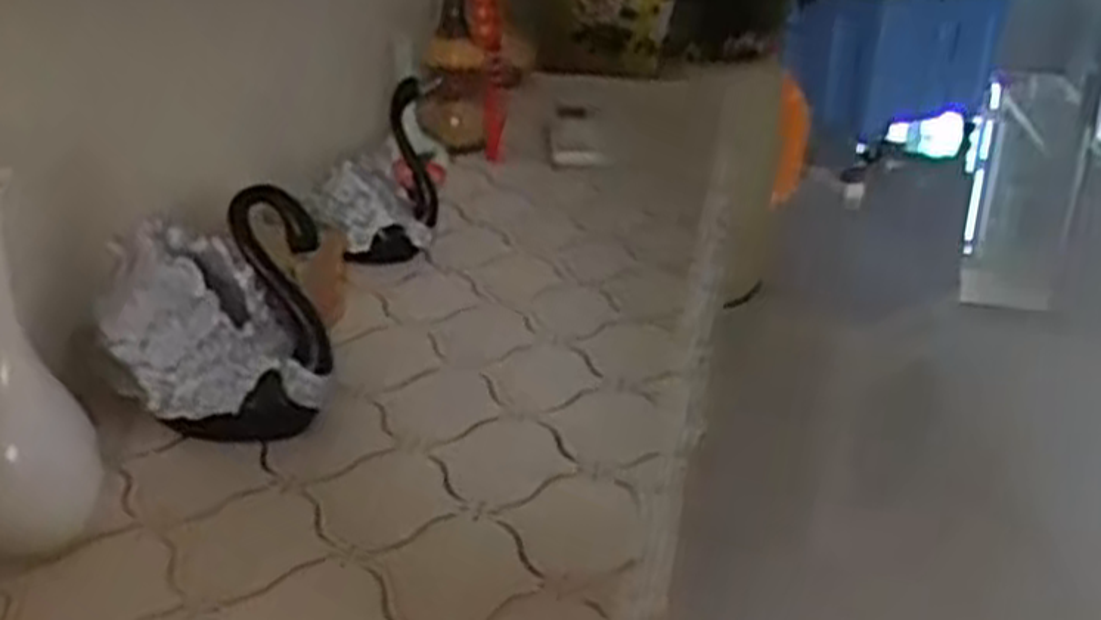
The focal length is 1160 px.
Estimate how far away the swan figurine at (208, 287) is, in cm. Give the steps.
Opposite edges: (255, 184), (255, 441)
Actual span ≈ 14.4 cm
Span in pixels = 441 − 184 = 257 px
Distance from the camera = focal length × actual span / span in pixels = 1160 × 14.4 / 257 = 65.0 cm
